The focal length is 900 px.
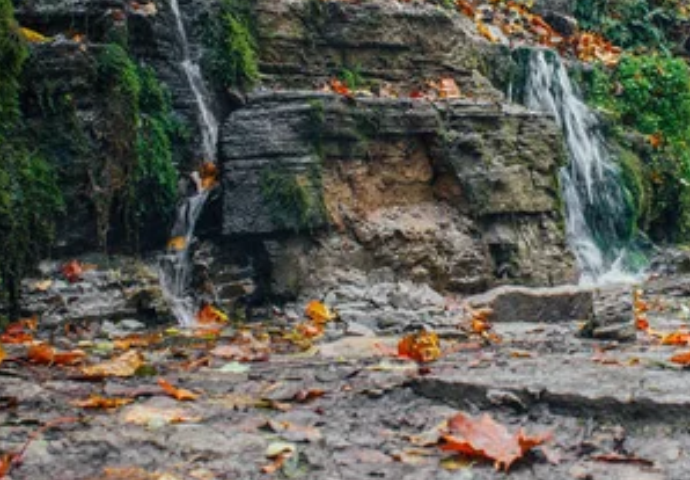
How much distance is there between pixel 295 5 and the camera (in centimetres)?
647

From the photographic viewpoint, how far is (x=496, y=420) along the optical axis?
9.29ft

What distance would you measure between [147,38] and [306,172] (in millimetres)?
1338

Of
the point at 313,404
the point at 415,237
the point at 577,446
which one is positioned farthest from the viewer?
the point at 415,237

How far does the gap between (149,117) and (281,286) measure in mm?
1349

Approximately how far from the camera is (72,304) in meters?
5.13

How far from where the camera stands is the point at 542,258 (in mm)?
6777

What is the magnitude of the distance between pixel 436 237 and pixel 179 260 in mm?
1778

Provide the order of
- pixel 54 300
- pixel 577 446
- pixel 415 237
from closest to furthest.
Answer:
pixel 577 446, pixel 54 300, pixel 415 237

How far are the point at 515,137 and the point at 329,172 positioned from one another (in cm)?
163

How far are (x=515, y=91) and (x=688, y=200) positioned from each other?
2.56 meters

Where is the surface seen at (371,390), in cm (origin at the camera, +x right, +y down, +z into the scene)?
(10, 51, 314)

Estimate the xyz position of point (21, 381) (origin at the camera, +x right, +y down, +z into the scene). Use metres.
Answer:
(-1.08, 0.46, 3.20)

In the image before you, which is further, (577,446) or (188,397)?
(188,397)

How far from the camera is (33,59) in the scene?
5.30 m

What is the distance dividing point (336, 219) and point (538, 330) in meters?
1.64

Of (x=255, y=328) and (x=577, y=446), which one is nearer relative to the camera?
(x=577, y=446)

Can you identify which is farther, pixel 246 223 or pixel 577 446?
pixel 246 223

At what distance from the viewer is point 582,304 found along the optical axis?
17.8 feet

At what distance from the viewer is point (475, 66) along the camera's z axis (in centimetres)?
746

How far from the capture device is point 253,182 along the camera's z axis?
5711 millimetres

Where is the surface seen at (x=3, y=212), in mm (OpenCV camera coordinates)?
(-1837, -163, 5071)

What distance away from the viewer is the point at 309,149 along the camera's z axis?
5.84 meters
